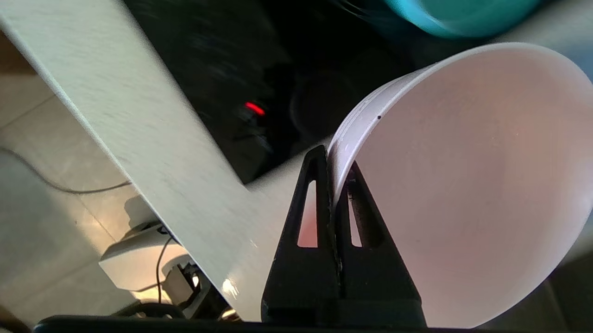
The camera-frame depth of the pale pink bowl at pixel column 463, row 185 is 18.4 cm.
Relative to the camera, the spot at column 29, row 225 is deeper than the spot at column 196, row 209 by 78.7 cm.
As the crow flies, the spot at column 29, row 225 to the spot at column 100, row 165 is 35.6 cm.
